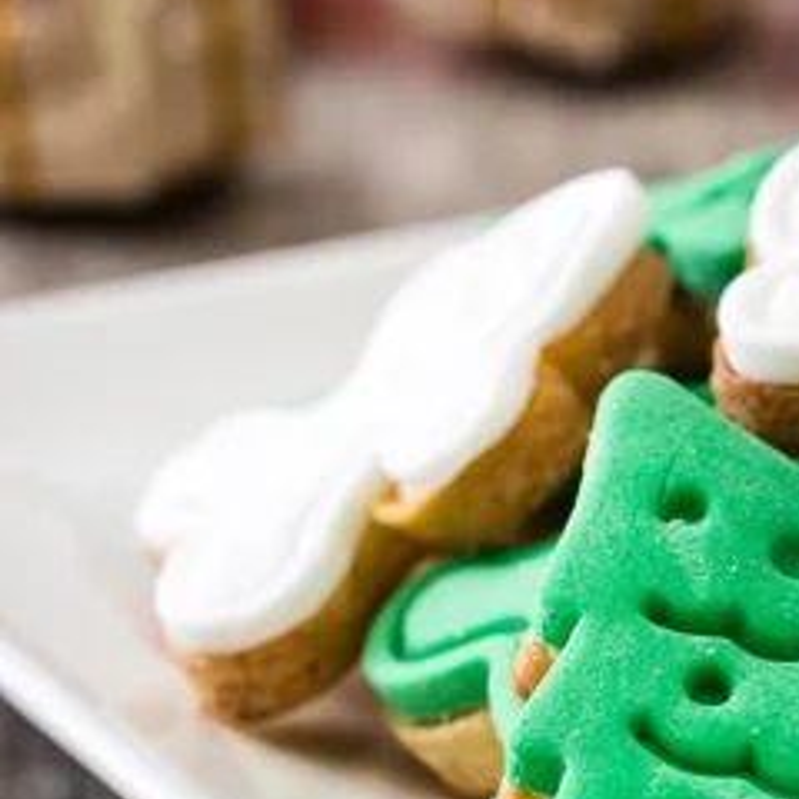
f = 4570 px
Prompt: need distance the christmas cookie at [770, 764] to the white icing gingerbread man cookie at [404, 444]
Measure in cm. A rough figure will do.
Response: approx. 6 cm

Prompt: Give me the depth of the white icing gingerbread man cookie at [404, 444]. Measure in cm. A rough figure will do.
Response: approx. 44 cm

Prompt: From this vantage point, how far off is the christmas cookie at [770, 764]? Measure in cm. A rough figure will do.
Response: approx. 40 cm

